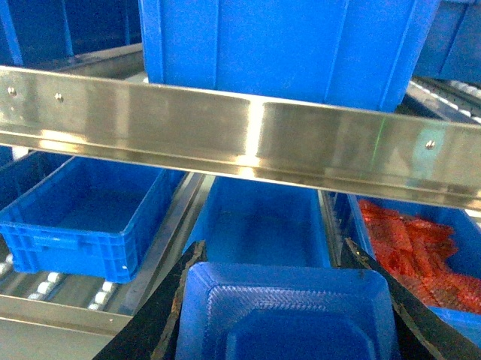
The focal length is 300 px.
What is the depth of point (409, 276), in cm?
76.9
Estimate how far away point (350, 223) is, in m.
0.876
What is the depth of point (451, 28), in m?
0.692
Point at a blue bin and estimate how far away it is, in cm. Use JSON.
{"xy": [464, 262], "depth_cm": 85.1}
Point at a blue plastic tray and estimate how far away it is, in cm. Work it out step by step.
Location: (246, 311)
Edge pixels: (182, 311), (391, 311)
Span in the image = 391 - 182 = 209 px
Physical span ≈ 4.2 cm
Distance = focal length * physical span / span in the image = 300 * 4.2 / 209 = 6.0 cm
